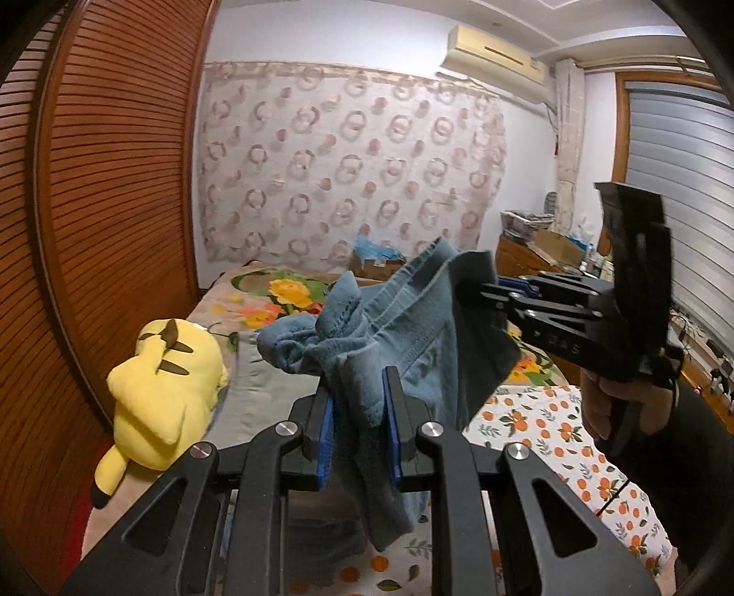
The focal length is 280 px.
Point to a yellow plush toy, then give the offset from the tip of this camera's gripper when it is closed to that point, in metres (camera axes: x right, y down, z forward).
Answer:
(170, 390), offset (-0.371, 0.123, 0.323)

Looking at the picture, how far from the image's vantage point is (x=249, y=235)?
1.966 metres

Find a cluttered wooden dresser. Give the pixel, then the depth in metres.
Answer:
(532,252), 1.746 metres

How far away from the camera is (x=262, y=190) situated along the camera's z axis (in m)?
1.821

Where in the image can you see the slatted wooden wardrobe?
[101, 193]

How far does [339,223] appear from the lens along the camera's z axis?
198.6 centimetres

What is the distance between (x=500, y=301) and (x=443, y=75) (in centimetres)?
222.5

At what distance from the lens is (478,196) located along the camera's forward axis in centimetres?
193.3

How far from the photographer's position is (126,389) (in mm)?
372

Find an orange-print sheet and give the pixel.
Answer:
[551,427]

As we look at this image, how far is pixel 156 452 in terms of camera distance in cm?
38.0

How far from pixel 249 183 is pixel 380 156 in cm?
94.7

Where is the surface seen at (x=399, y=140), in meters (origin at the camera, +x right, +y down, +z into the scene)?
(0.282, -1.194, 1.737)

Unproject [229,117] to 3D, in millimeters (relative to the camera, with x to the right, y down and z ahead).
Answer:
(-925, -1376, 1528)

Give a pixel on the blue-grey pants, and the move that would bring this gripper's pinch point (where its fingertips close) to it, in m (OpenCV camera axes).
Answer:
(404, 321), offset (0.024, -0.029, 0.020)

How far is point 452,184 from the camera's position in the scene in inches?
74.52

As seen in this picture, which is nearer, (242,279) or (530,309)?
(530,309)

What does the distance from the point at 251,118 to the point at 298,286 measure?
54.03 inches

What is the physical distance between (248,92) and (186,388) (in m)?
1.994

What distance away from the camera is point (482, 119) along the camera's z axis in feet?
5.421

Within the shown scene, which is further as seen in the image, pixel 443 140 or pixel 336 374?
pixel 443 140

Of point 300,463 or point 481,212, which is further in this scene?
point 481,212
